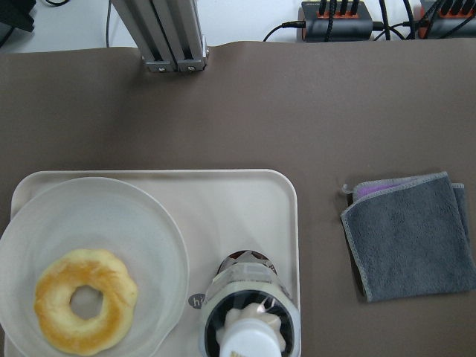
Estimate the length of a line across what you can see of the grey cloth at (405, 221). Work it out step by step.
Real span ≈ 12.5 cm
Opposite edges: (400, 178), (415, 296)
Span in the image = √((415 − 400)² + (296 − 178)²) = 119 px
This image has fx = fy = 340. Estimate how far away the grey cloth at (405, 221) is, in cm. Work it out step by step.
Distance = focal length × real span ÷ span in the image = 340 × 12.5 ÷ 119 = 35.7 cm
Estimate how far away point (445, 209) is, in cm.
37.2
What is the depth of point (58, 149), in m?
0.389
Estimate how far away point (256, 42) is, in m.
0.405
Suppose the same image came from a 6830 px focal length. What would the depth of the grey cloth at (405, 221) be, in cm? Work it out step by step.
Distance = focal length × real span ÷ span in the image = 6830 × 12.5 ÷ 119 = 717.4 cm
